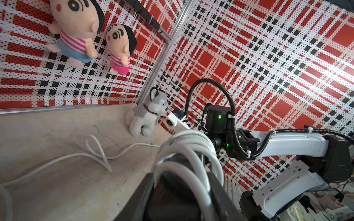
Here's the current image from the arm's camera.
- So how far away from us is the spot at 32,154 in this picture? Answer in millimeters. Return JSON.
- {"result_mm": 311}
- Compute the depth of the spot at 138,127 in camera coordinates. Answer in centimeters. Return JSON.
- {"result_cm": 58.2}
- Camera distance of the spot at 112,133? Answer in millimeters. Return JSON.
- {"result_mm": 523}
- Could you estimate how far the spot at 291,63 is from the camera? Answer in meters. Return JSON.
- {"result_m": 0.611}
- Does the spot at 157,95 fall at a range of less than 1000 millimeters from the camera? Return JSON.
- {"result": true}
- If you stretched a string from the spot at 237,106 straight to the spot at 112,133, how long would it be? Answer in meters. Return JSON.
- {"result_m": 0.651}
